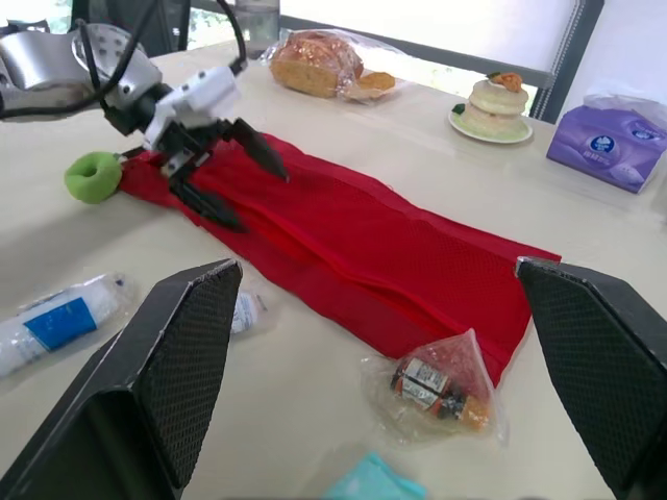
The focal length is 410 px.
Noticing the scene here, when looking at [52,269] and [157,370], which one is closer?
[157,370]

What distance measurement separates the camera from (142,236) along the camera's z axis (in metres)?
0.381

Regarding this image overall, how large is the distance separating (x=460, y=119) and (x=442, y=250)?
301 mm

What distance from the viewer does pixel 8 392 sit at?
262mm

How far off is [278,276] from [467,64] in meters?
0.684

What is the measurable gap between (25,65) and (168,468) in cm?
35.3

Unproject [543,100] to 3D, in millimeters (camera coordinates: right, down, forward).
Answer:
(397, -284, 765)

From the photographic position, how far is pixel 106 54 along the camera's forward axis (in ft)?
1.064

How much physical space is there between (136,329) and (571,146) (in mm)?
578

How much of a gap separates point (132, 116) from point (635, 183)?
0.553 metres

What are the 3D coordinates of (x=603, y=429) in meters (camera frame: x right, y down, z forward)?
(0.047, 0.032, 0.070)

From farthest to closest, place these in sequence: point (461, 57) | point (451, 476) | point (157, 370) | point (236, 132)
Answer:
point (461, 57) → point (236, 132) → point (451, 476) → point (157, 370)

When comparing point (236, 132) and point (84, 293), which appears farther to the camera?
point (236, 132)

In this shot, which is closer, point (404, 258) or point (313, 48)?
point (404, 258)

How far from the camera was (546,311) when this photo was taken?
0.292ft

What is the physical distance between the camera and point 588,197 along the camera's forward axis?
473 mm

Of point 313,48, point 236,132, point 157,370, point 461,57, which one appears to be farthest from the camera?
point 461,57

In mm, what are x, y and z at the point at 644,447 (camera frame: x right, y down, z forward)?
(48, 31, 62)

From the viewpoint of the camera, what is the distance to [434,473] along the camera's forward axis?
234mm

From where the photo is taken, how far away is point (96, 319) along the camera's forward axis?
0.291 meters

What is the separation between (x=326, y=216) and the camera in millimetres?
399

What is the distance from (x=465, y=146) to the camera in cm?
55.4

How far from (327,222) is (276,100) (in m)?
0.333
